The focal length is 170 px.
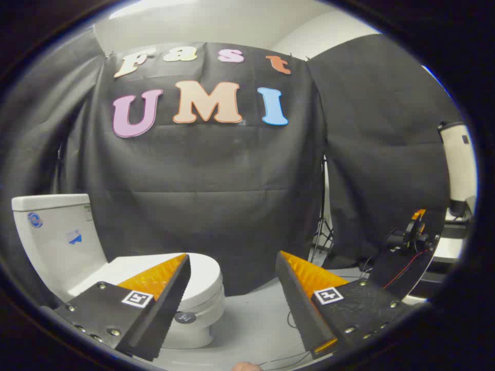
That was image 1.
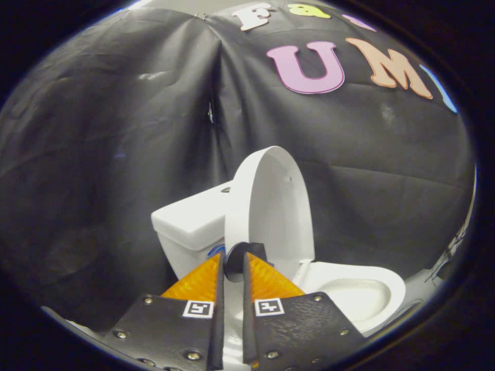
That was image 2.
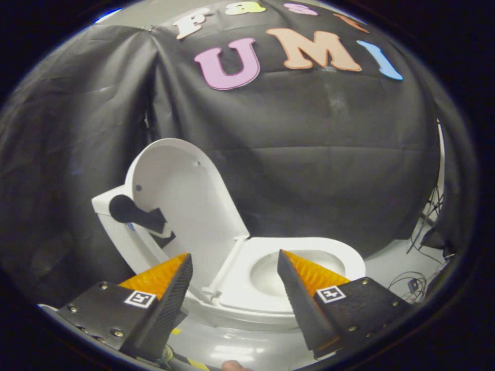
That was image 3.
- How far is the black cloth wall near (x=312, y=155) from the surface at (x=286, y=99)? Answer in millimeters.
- 292 mm
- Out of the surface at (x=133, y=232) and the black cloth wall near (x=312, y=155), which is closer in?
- the surface at (x=133, y=232)
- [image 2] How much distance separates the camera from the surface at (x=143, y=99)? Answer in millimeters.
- 423 mm
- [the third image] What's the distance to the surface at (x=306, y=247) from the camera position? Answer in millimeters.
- 473 mm
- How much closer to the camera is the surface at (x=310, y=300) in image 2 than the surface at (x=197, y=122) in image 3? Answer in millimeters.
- 735 mm
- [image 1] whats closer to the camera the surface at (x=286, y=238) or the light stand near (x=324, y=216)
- the surface at (x=286, y=238)
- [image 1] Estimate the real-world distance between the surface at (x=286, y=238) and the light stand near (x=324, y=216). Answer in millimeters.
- 399 mm
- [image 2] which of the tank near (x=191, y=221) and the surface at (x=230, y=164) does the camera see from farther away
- the surface at (x=230, y=164)
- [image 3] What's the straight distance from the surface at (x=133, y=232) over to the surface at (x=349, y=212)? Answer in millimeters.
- 792 mm
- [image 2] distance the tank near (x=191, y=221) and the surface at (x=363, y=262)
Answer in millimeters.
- 842 mm
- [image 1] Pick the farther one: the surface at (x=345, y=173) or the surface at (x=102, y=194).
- the surface at (x=345, y=173)
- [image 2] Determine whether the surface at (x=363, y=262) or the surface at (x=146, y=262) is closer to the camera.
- the surface at (x=146, y=262)
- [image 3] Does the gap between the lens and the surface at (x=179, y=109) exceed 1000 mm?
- no
